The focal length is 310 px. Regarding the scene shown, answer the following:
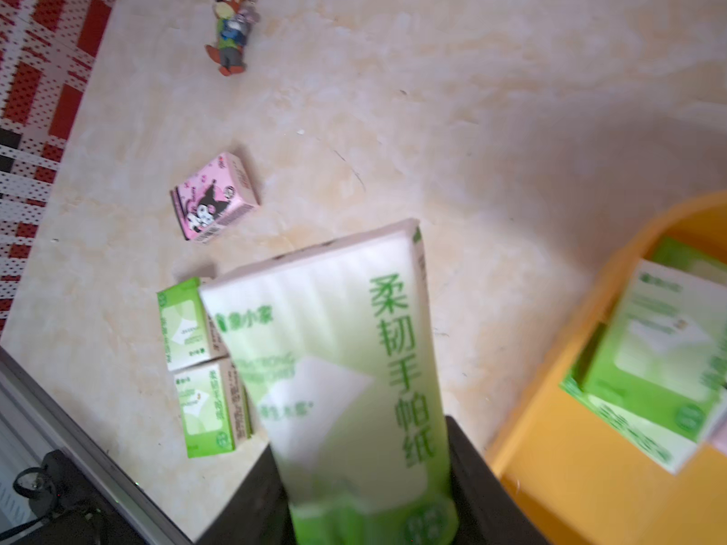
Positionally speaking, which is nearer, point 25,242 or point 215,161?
point 215,161

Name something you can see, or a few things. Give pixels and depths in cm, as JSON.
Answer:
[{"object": "green-and-white tissue pack", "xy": [332, 358], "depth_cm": 6.3}]

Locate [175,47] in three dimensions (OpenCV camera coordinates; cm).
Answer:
(-21.8, -24.2, 35.0)

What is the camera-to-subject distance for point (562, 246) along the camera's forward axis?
0.23 metres

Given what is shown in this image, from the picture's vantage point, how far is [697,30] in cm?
20.8

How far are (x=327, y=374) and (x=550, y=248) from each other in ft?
0.73

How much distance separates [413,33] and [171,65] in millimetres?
280

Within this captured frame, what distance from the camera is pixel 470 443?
81 millimetres

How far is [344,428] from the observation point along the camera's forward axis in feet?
0.21

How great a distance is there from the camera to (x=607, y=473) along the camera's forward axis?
0.678ft

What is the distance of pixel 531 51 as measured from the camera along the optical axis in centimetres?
23.8

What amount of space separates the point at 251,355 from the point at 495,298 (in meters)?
0.21

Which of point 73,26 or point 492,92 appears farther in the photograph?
point 73,26

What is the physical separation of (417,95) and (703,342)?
24.0 centimetres

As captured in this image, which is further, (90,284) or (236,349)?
(90,284)

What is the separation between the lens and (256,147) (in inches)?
12.16

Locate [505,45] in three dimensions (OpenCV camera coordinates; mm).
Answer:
(114, -170, 244)

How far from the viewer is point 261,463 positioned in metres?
0.07
